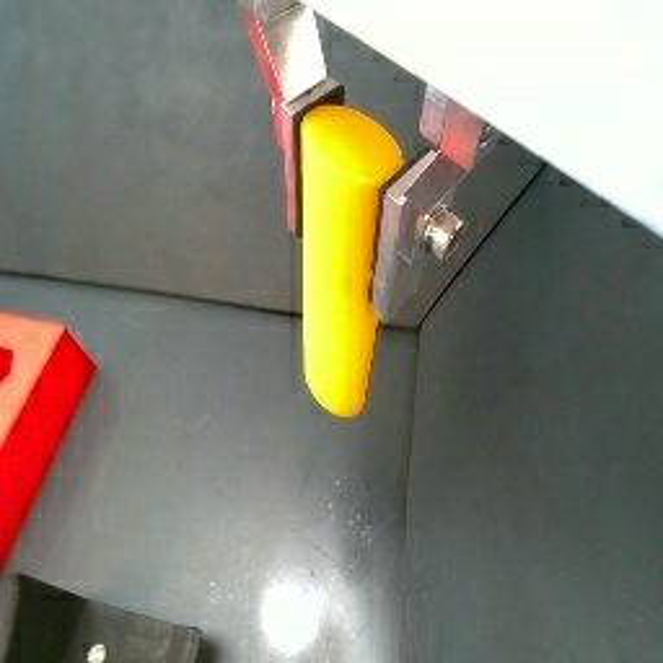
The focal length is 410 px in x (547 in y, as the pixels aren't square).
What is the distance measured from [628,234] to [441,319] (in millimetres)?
132

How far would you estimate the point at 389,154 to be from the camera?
120 millimetres

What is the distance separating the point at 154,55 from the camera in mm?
365

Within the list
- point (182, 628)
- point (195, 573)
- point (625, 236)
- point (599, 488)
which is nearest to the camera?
point (599, 488)

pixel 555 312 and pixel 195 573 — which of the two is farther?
pixel 195 573

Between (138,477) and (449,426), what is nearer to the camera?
(449,426)

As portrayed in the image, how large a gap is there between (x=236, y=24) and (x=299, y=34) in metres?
0.264

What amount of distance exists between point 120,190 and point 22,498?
0.222m

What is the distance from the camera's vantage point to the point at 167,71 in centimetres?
36.4

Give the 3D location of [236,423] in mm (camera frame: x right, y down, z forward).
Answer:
(-73, 56, 341)

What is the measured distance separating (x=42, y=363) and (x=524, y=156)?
15.81 inches

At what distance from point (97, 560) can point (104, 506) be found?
0.103ft

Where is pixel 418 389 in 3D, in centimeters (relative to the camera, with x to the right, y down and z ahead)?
(7.5, 3.3, 32.0)

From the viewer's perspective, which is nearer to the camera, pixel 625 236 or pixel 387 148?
pixel 387 148

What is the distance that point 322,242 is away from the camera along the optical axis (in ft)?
0.432

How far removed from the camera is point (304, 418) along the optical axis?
33.6cm

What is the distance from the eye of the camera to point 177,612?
0.281 m

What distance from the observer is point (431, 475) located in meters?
0.278

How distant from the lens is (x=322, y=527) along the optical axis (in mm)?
296

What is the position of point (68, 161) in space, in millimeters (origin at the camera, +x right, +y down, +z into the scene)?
(-257, -131, 405)

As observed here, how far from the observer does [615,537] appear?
0.598 ft

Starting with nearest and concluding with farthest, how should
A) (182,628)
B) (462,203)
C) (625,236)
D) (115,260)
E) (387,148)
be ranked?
(387,148) → (625,236) → (182,628) → (462,203) → (115,260)

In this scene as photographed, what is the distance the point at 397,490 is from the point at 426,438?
0.037 metres
